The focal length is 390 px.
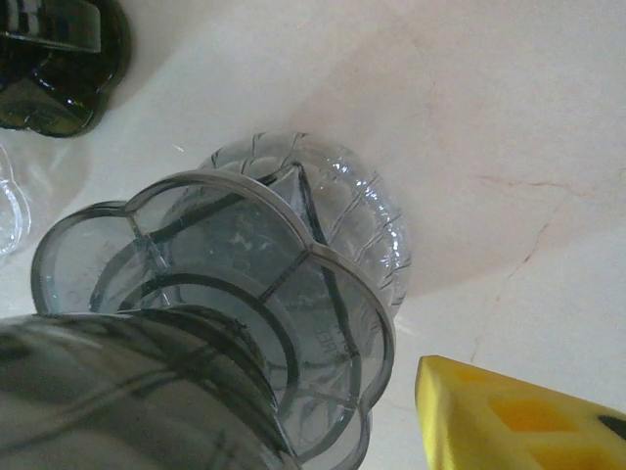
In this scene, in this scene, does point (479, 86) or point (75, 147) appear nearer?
point (479, 86)

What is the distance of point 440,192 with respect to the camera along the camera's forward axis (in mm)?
172

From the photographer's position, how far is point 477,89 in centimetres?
15.7

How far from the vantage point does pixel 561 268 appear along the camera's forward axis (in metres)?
0.17

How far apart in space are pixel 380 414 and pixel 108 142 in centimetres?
20.5

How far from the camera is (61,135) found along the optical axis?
0.18 meters

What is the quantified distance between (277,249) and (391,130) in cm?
10.6

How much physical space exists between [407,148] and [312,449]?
0.408 ft

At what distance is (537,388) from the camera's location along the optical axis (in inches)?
2.84

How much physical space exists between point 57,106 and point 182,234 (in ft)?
0.43

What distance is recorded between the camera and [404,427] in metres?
0.21

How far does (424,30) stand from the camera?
0.505ft

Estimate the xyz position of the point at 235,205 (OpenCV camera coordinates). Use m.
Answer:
(-0.017, -0.007, 0.085)

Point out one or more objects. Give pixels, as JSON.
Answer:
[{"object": "dripper", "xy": [117, 392]}]

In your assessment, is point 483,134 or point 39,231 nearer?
point 483,134

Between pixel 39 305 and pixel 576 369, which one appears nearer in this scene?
pixel 39 305

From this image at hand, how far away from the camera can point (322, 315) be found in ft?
0.29

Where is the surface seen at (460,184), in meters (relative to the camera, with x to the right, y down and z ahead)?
(0.066, -0.022, 0.170)
